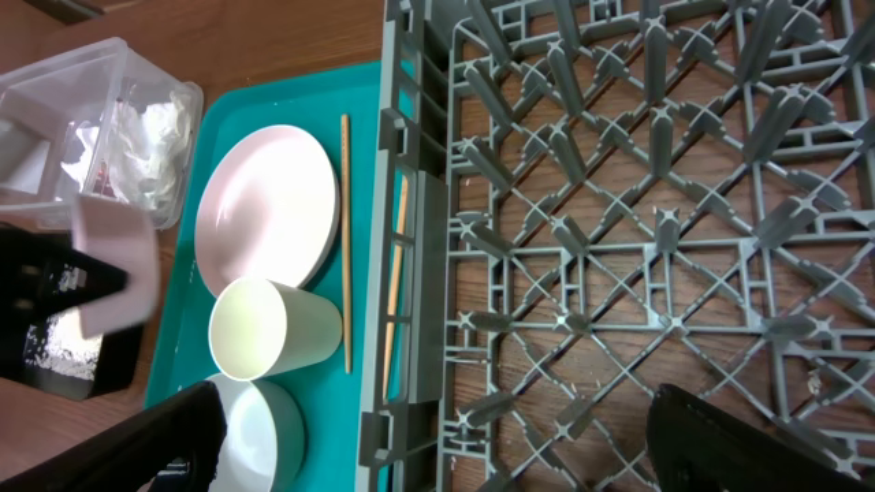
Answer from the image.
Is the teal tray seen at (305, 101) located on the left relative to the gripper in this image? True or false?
true
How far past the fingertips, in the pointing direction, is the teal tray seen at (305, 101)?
0.418 meters
